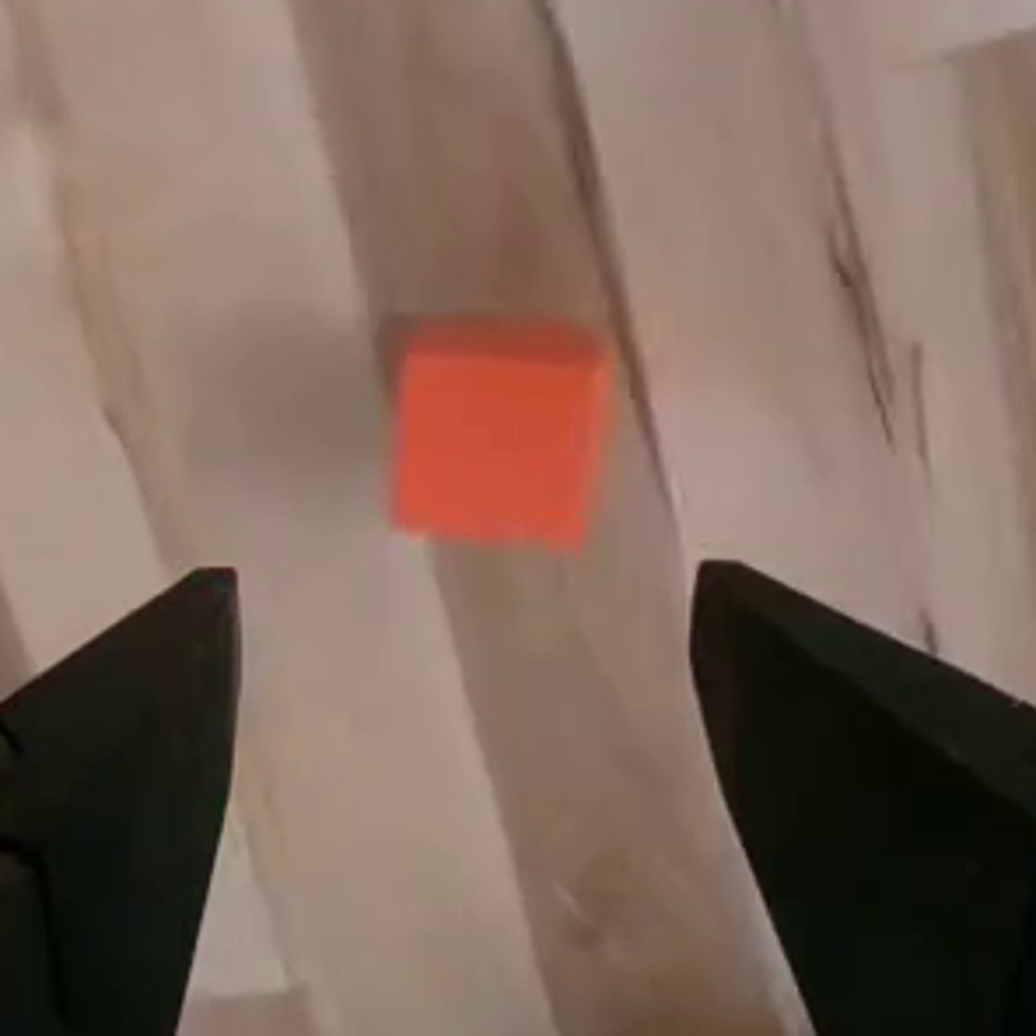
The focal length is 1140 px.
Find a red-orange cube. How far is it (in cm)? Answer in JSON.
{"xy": [502, 379], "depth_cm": 16.7}
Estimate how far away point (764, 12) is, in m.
0.18
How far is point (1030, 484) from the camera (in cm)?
18.5
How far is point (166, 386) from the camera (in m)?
0.21
